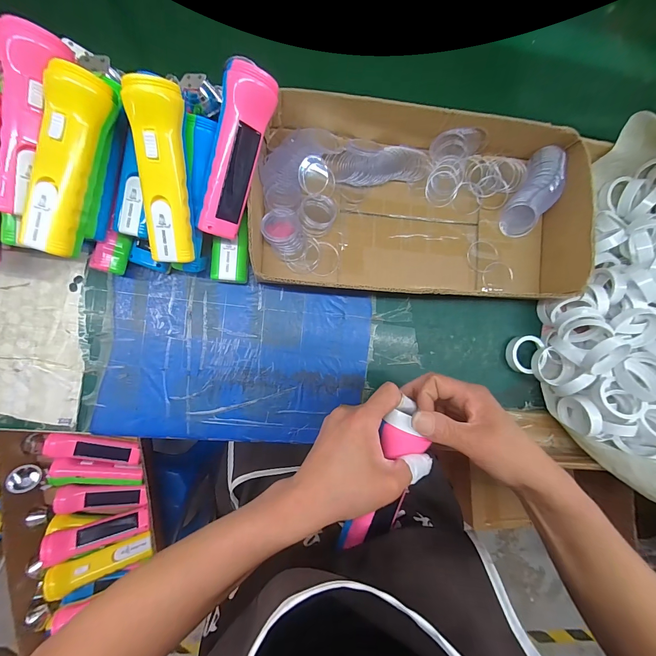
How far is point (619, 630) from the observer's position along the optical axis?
0.27 meters

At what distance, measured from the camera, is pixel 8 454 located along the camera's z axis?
54.0 centimetres

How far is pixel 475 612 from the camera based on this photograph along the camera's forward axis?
215 mm

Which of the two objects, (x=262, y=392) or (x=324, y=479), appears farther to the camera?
(x=262, y=392)

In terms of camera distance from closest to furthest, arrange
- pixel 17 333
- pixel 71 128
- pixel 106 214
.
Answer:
pixel 71 128, pixel 106 214, pixel 17 333

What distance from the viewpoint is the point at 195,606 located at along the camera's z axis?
238 mm

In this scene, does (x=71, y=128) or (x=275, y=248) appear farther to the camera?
(x=275, y=248)

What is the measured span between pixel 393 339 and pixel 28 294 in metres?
0.44

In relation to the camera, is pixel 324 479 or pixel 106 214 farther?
pixel 106 214

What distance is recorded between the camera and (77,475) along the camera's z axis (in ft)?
1.91

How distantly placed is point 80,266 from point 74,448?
1.295 ft

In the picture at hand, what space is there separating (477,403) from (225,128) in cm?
35.0

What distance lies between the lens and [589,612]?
0.29 metres

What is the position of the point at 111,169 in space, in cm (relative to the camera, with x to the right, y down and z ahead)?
(-22.0, -16.1, 31.8)

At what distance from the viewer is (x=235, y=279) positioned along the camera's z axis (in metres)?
0.37

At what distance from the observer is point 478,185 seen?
1.434ft

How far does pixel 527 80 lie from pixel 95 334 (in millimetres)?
1328

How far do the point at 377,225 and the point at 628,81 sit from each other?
86.9cm

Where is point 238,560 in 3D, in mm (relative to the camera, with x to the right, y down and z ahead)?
(-68, 176, 237)

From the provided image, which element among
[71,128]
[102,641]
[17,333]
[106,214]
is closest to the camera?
[102,641]

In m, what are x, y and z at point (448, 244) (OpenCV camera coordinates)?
(0.169, -0.116, 0.438)

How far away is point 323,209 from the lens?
0.40m

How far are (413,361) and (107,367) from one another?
384mm
